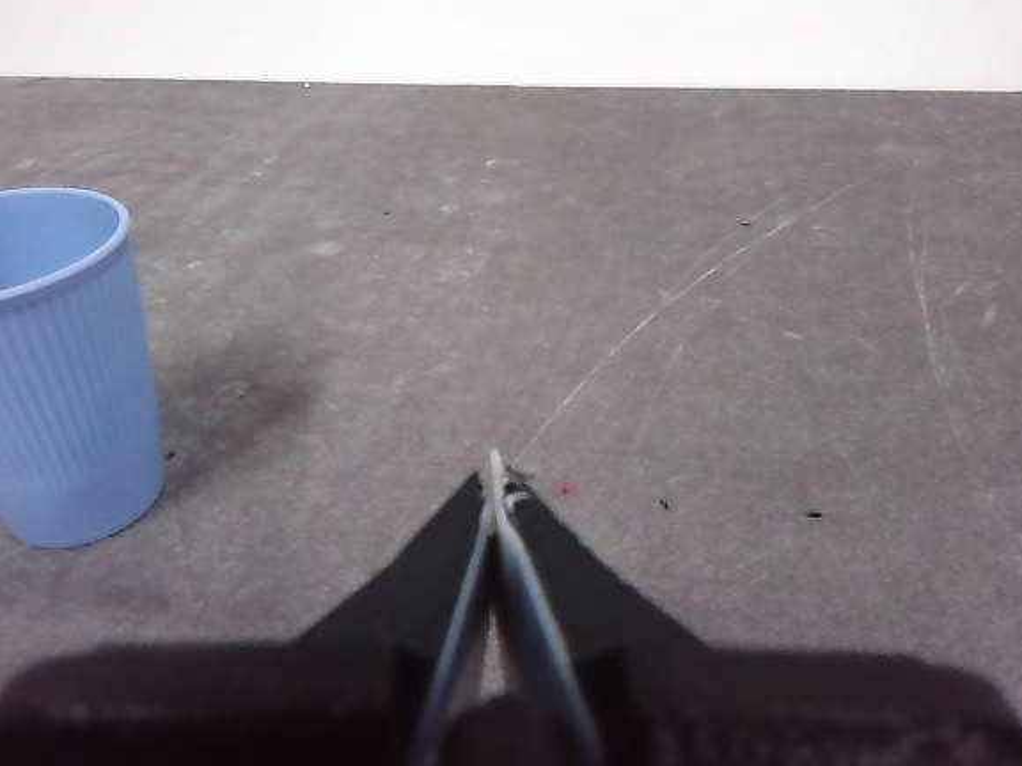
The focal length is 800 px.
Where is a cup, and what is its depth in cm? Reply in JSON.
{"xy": [32, 371], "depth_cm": 23.2}
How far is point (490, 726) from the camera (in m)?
0.094
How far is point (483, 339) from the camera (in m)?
0.385
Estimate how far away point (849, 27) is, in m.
0.654
